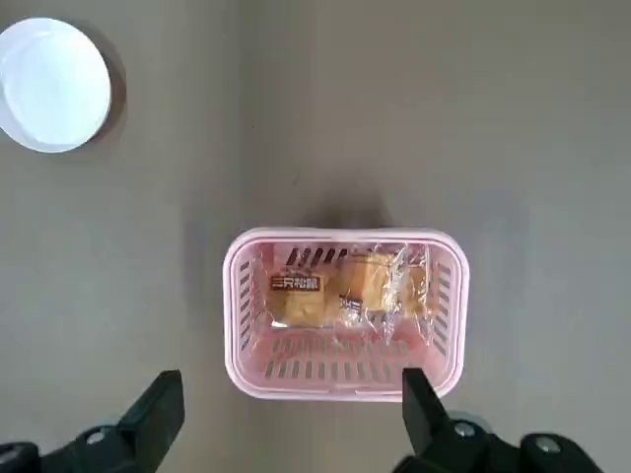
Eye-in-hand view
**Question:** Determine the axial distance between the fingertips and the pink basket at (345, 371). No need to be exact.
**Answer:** 0.33 metres.

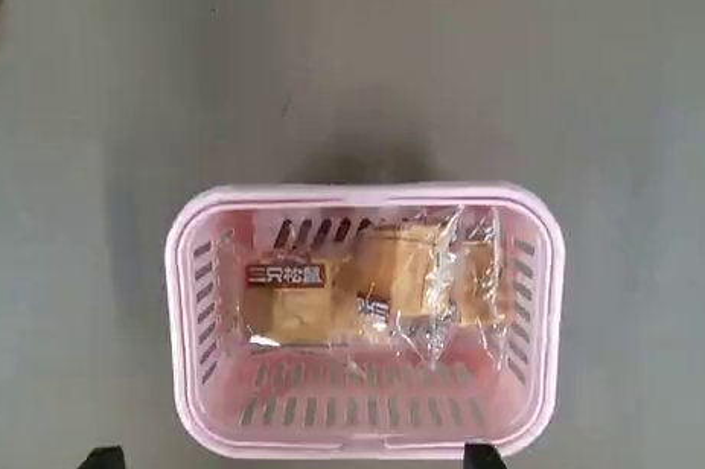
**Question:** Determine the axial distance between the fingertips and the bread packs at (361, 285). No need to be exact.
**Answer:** 0.32 metres.

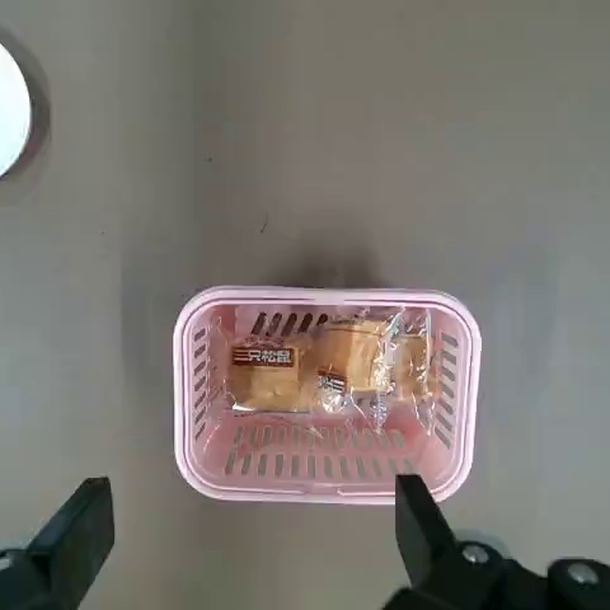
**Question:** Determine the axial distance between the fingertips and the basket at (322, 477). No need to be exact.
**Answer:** 0.32 metres.

